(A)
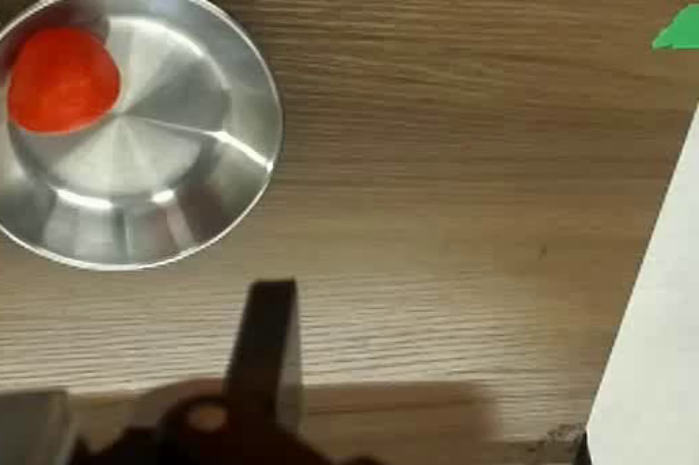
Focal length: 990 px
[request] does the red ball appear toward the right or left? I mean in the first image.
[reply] Left.
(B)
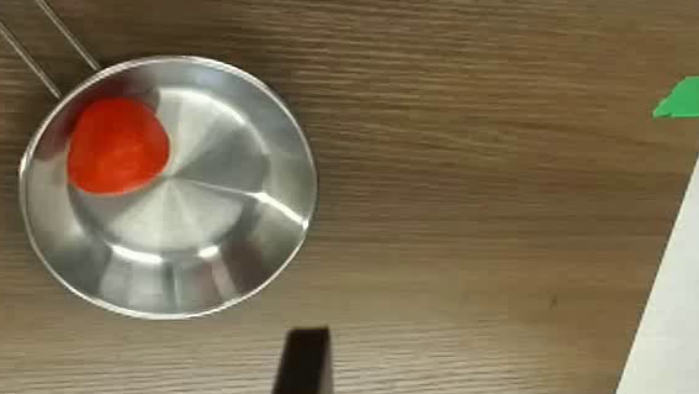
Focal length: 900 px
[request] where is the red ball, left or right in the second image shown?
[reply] Left.
